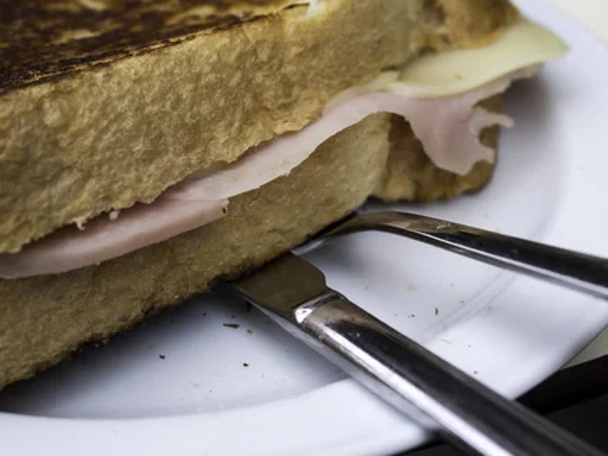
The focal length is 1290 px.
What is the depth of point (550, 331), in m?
0.195
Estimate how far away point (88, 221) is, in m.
0.204
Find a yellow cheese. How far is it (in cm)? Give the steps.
Location: (477, 63)
Edges: (385, 89), (558, 38)
Span in the image = sqrt((558 - 385)**2 + (89 - 38)**2) = 180 px
Physical span ~ 3.5 cm
Distance from the camera = focal length * physical span / span in the image = 1290 * 3.5 / 180 = 25.1 cm
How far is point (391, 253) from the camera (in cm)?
23.6
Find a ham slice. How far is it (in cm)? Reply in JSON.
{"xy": [240, 177], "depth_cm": 21.7}
